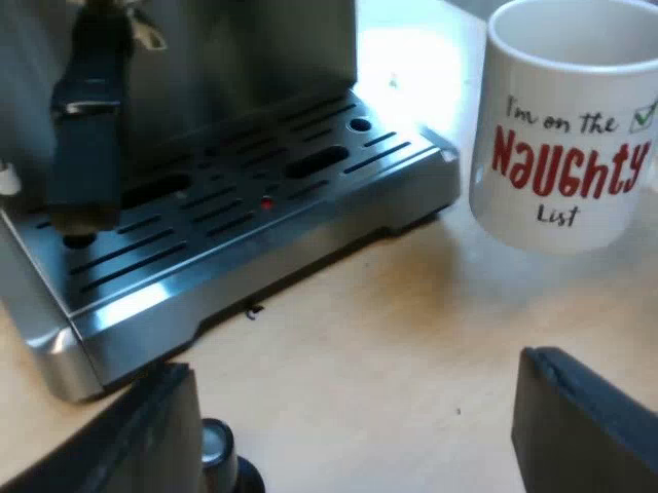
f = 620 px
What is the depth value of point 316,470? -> Estimated at 33.9 centimeters.
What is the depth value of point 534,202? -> Estimated at 30.4 centimeters.
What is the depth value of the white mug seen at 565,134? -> Estimated at 27.0 centimeters.
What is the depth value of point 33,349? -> Estimated at 32.5 centimeters.
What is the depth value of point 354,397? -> Estimated at 37.3 centimeters.
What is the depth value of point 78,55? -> Estimated at 24.6 centimeters.
